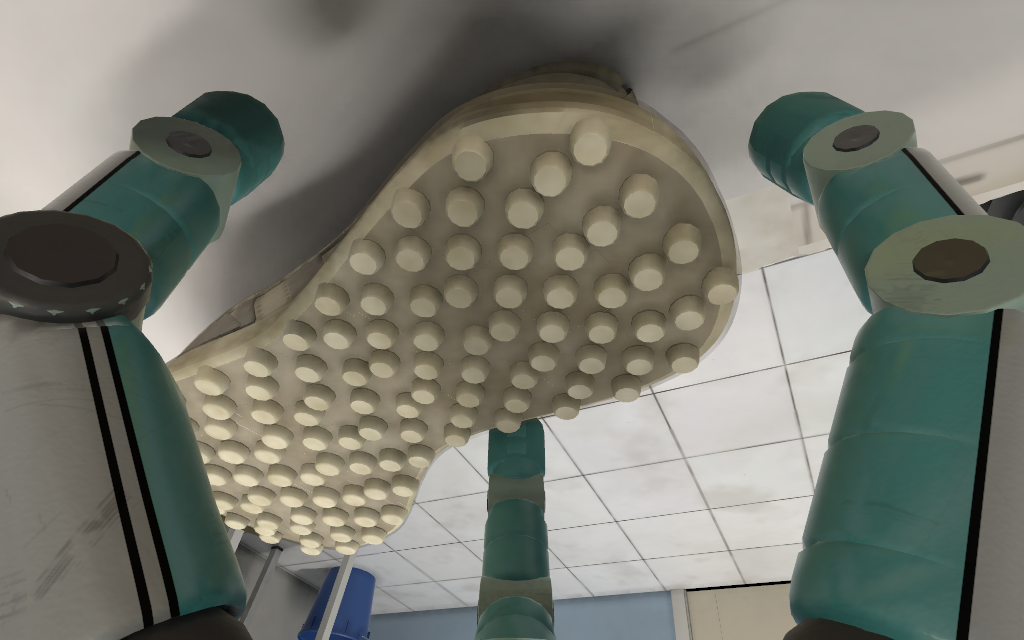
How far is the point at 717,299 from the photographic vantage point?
10.8cm

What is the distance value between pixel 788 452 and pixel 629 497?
486 mm

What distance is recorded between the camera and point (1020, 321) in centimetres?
5.9

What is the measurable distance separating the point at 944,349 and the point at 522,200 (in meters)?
0.062

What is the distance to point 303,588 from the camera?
8.075 feet

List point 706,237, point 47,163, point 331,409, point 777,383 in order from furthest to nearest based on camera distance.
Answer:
point 777,383 → point 47,163 → point 331,409 → point 706,237

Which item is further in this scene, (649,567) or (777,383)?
(649,567)

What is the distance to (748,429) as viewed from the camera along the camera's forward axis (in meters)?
1.411

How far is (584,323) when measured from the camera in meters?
0.118

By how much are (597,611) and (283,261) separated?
2.393 metres

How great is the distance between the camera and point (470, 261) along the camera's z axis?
10.5 cm

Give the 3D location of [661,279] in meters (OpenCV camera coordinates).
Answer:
(0.028, -0.008, 0.104)

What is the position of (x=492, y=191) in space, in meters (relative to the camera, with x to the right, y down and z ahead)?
(-0.004, -0.023, 0.098)

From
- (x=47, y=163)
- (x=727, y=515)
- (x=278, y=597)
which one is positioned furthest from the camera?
(x=278, y=597)

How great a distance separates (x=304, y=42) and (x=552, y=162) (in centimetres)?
10.6

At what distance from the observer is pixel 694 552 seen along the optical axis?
191.6 cm

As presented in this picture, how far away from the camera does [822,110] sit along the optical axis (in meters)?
0.099

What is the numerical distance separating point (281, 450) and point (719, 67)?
16.8 centimetres

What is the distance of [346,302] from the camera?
0.391ft

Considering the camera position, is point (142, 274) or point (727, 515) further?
point (727, 515)

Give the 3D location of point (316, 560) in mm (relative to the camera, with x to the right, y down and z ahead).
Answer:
(-821, 1010, 2288)

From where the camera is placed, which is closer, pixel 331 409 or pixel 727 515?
pixel 331 409
